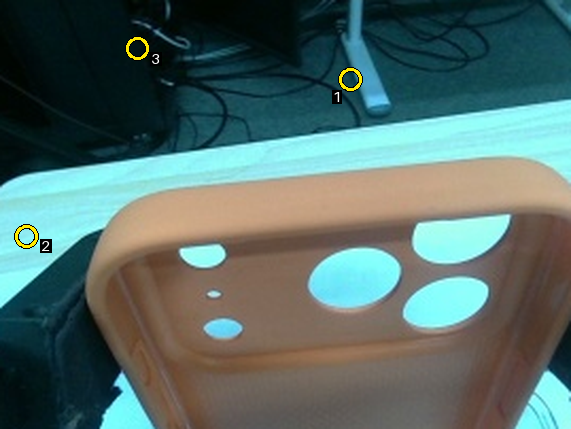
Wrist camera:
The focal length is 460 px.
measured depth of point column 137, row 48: 1053 millimeters.
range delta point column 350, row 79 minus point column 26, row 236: 1133 millimeters.
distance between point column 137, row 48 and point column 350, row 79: 656 millimeters.
